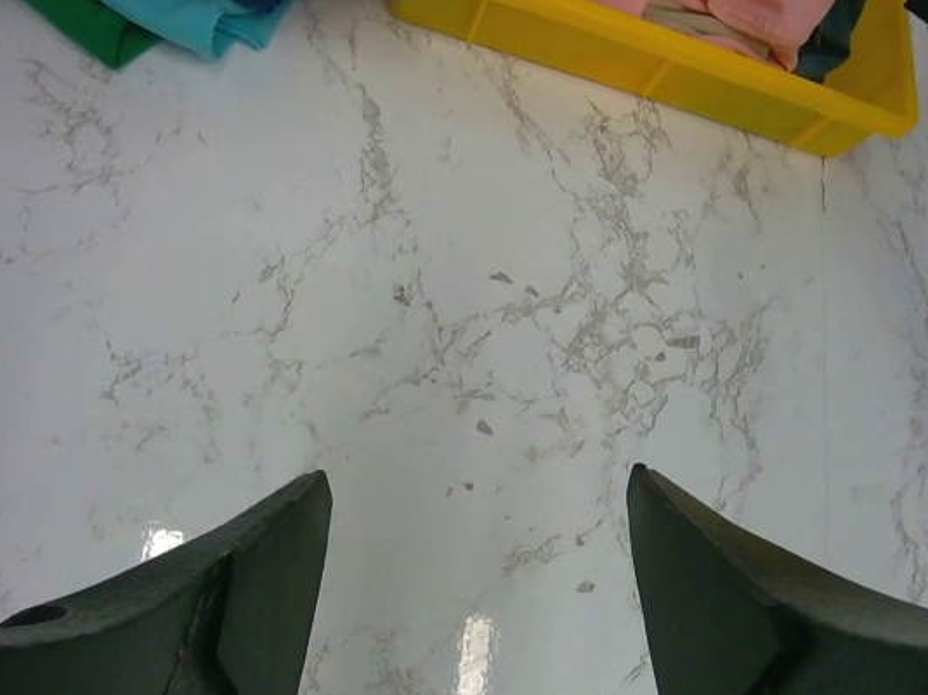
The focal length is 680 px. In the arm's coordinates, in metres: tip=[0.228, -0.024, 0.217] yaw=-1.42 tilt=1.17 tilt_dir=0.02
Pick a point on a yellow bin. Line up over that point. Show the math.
Yellow bin: pixel (536, 23)
Going straight down, the gripper lands at: (352, 547)
Offset right in the picture ≈ 0.087 m
Offset up in the picture ≈ 0.306 m
Picture right, in the arm's axes = (cos(yaw), sin(yaw)) = (cos(-1.42), sin(-1.42)) = (0.150, -0.989)
Picture up, in the arm's axes = (-sin(yaw), cos(yaw)) = (0.989, 0.150)
Move = offset right × picture right + offset up × picture up = 0.087 × (0.150, -0.989) + 0.306 × (0.989, 0.150) = (0.316, -0.040) m
New position = tip + move = (0.228, -0.024) + (0.316, -0.040) = (0.544, -0.064) m
Length of the move = √(0.316² + (-0.040)²) = 0.319 m
Already lined up (within 0.02 m)? 0.319 ≥ 0.02, so no
